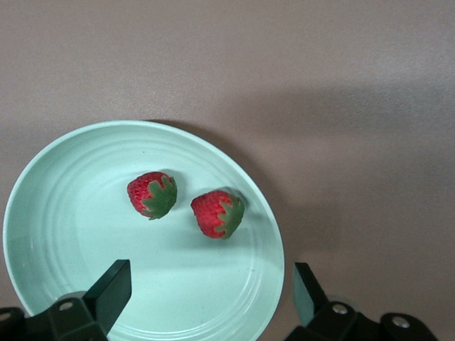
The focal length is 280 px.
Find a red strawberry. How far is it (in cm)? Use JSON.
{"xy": [218, 209], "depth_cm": 17.5}
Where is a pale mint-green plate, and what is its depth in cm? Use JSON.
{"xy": [202, 288], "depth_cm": 21.5}
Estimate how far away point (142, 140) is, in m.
0.186
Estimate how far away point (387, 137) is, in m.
0.185
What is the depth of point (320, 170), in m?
0.193
